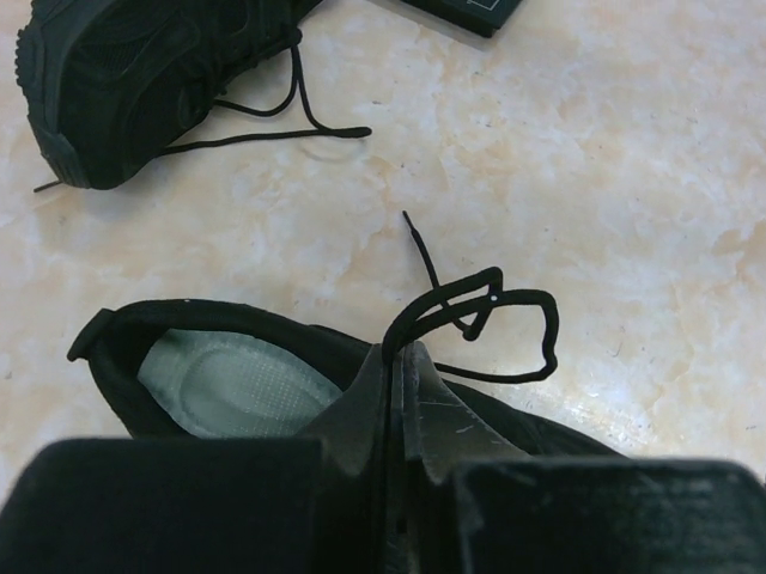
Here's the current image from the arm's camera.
Would packing the shoe near column 128, row 62 away shrink the tally of items right of the gripper in the camera's view? Answer: no
Suppose the shoe near column 128, row 62 and a cup placed at the exact middle of the image trade positions. Which way does the cup travel, right or left? Answer: left
